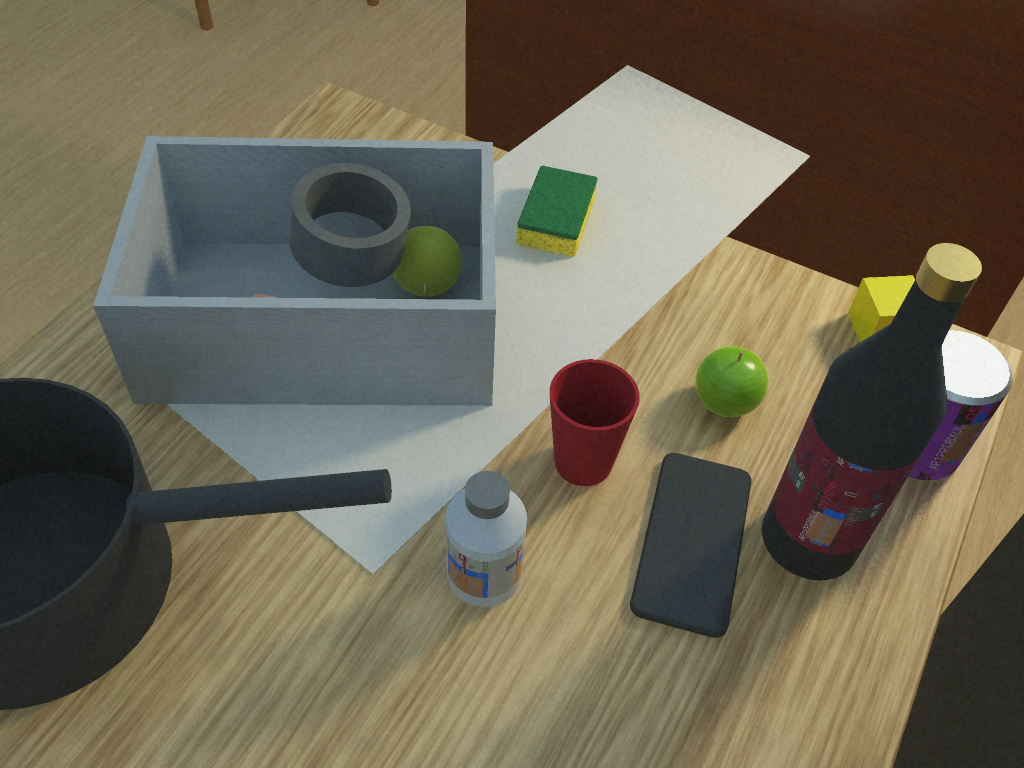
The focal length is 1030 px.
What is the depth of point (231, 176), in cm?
91.3
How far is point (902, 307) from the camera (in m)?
0.601
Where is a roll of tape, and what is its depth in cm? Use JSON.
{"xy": [349, 197], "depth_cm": 89.7}
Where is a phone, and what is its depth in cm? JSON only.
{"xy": [692, 545], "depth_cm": 78.6}
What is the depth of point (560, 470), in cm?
82.4
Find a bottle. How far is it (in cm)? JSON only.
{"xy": [485, 540], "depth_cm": 69.1}
